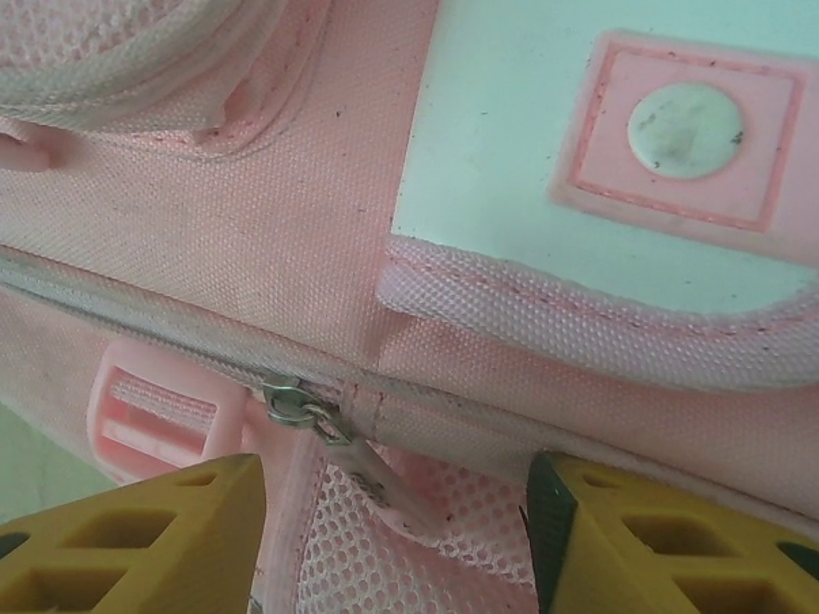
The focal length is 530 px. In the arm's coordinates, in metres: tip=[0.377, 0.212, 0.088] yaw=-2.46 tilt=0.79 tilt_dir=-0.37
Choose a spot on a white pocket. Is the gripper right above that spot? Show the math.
White pocket: at (501, 112)
Spot straight below the gripper: (434, 479)
Gap right in the picture: about 0.025 m
Gap up in the picture: about 0.057 m
Picture right, in the arm's axes = (cos(yaw), sin(yaw)) = (cos(-2.46), sin(-2.46)) = (-0.777, -0.630)
Picture up, in the arm's axes = (-sin(yaw), cos(yaw)) = (0.630, -0.777)
Move = gap right * picture right + gap up * picture up = 0.025 * (-0.777, -0.630) + 0.057 * (0.630, -0.777) = (0.016, -0.060) m
Goal = tip + move = (0.377, 0.212) + (0.016, -0.060) = (0.393, 0.152) m
Distance to move = sqrt(0.016^2 + (-0.060)^2) = 0.062 m
Lined up (within 0.02 m)? 0.062 >= 0.02, so no
